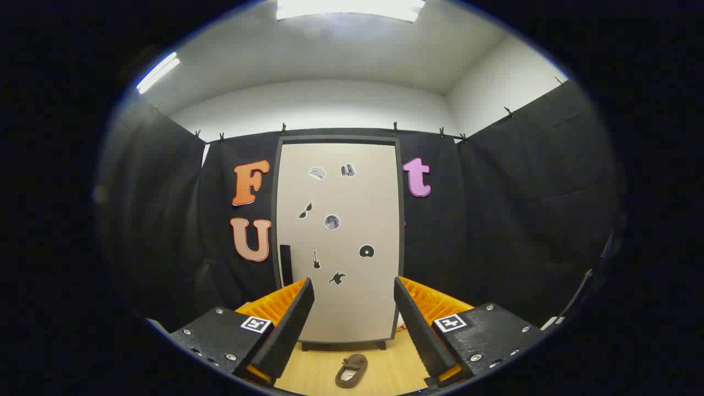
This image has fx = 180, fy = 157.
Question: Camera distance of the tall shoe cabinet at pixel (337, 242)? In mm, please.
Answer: 486

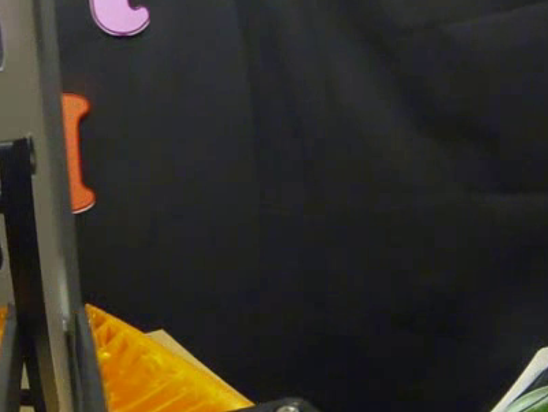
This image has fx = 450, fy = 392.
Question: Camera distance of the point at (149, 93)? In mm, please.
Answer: 945

